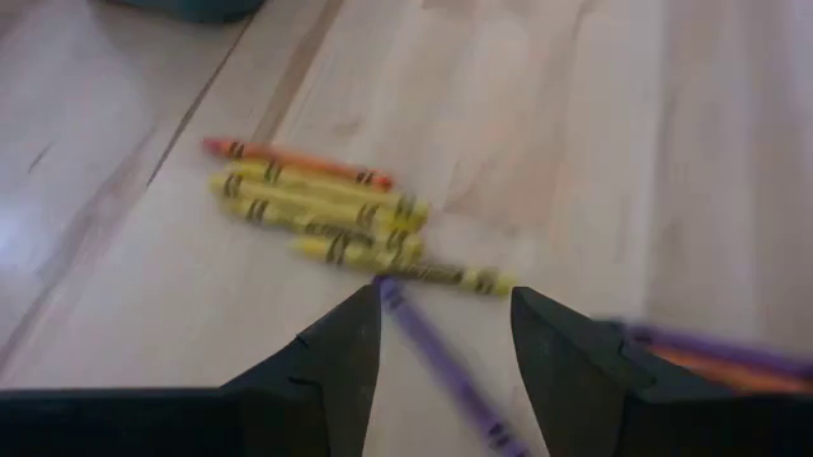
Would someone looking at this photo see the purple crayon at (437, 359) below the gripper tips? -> Yes.
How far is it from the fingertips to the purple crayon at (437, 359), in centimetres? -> It measures 5.6 cm.
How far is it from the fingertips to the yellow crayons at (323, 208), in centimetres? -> It measures 8.4 cm.
